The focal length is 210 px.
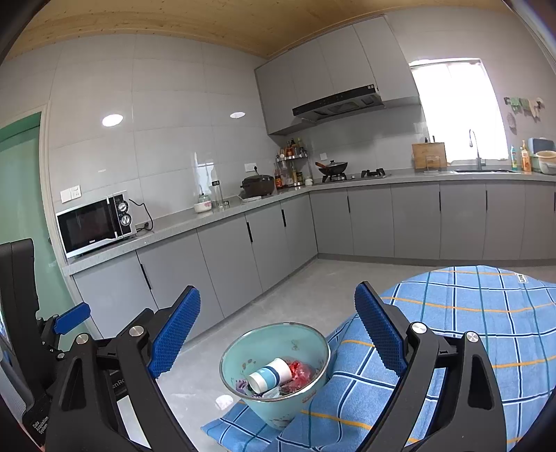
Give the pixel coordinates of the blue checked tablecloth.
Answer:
(469,313)

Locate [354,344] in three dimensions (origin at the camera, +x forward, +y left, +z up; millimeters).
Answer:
(335, -148, -213)

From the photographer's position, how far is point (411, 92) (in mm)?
1322

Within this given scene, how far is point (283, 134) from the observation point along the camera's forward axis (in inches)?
101.84

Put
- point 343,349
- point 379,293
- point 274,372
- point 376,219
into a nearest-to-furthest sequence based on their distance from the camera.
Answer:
point 343,349, point 274,372, point 379,293, point 376,219

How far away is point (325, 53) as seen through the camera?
1667mm

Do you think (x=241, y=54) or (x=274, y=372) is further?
(x=241, y=54)

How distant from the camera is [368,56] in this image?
1418 mm

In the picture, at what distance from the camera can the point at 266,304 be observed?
1610 millimetres

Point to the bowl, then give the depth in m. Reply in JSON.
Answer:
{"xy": [275, 376], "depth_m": 0.407}

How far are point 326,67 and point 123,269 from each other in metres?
2.444

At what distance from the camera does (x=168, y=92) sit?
150.5 cm

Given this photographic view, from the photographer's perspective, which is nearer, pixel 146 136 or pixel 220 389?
pixel 220 389

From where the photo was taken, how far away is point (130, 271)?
36.22 inches

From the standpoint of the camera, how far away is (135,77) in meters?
1.230

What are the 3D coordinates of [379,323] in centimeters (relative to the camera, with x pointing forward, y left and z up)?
(8.6, -5.0, -4.5)

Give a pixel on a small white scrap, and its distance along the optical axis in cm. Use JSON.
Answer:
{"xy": [224, 402], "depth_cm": 76.4}

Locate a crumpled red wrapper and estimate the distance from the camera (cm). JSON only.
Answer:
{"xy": [301, 370], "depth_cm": 42.8}

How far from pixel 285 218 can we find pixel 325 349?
1.512m

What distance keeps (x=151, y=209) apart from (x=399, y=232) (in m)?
2.059

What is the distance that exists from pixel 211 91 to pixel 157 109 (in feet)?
2.149
